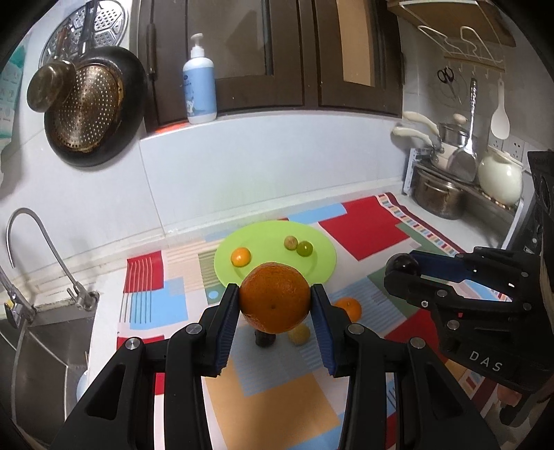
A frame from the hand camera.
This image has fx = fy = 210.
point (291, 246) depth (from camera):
40.1 centimetres
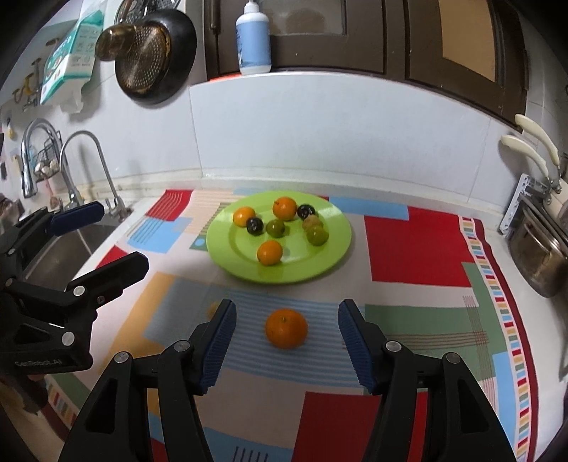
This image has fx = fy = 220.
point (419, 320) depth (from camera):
21.8 centimetres
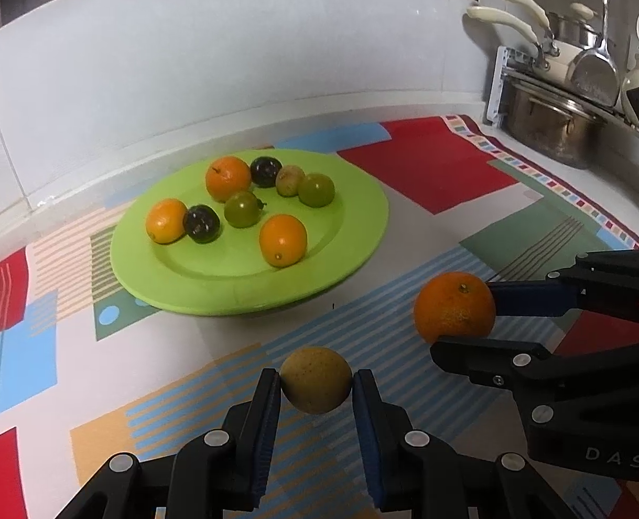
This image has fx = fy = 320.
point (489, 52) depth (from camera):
45.3 centimetres
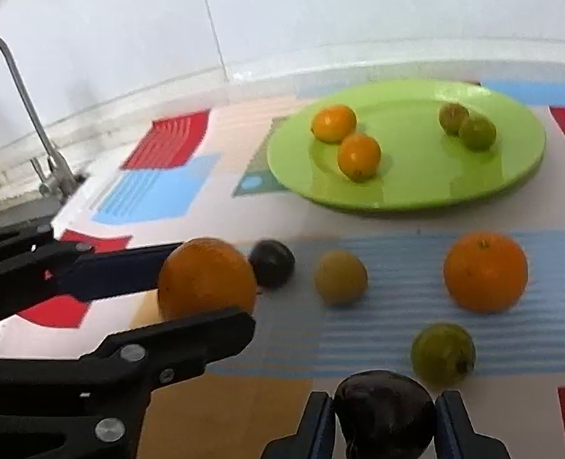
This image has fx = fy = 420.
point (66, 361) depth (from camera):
9.5 centimetres
